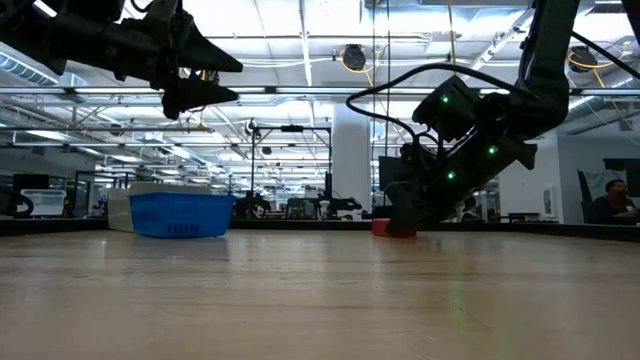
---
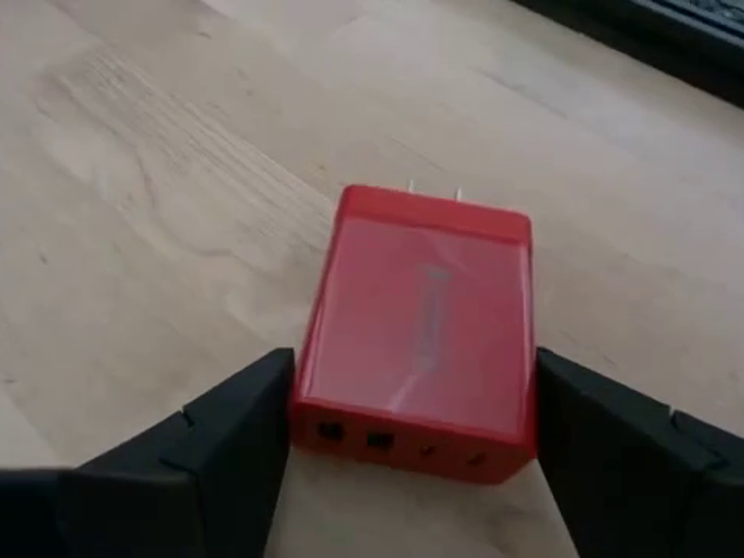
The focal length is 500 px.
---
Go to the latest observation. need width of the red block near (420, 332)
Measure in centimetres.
4.4 centimeters.

